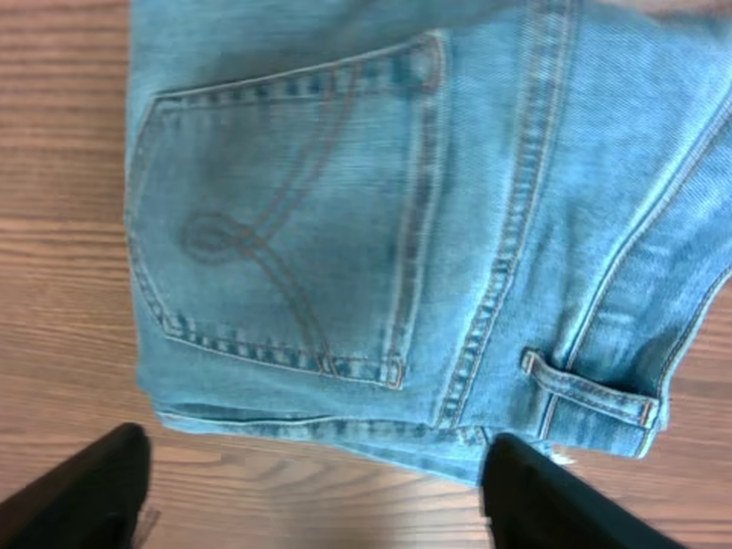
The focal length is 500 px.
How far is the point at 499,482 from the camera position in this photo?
3.60 inches

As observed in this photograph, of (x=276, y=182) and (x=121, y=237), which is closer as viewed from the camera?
(x=276, y=182)

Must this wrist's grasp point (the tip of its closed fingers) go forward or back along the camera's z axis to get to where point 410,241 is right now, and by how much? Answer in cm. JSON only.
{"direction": "forward", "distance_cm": 12.6}

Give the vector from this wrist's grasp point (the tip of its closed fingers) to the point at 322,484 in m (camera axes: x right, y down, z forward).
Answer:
(-0.020, 0.109, 0.241)

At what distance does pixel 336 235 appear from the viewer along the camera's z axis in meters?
0.22

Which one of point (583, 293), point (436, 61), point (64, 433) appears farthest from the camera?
point (64, 433)

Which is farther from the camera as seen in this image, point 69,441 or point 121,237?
point 69,441

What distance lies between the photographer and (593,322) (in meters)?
0.25

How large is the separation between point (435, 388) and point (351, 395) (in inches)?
1.65

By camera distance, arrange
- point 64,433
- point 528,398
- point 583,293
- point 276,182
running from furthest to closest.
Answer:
point 64,433, point 528,398, point 583,293, point 276,182

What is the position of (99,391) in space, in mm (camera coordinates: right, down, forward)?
(-176, 77, 312)

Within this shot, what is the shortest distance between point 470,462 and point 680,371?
0.406 feet

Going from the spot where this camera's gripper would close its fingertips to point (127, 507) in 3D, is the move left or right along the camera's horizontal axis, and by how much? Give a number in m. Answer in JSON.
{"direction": "left", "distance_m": 0.031}

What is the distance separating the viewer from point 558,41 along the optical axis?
195 mm

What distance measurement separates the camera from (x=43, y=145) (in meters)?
0.24

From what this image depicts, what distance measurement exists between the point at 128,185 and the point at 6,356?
170 mm

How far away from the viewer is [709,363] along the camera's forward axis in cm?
27.5

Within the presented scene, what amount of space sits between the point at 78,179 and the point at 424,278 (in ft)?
0.61

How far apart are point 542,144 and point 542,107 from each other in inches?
0.56

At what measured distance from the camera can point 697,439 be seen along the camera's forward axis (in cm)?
29.8

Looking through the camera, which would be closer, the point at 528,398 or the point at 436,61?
the point at 436,61

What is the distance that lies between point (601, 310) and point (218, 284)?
18.2 centimetres

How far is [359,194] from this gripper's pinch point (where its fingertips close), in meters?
0.14

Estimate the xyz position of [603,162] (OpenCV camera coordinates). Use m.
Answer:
(0.097, -0.046, 0.212)

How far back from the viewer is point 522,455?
3.29 inches

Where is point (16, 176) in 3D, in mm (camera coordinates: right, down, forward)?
(-189, -53, 250)

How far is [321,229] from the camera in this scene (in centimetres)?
22.3
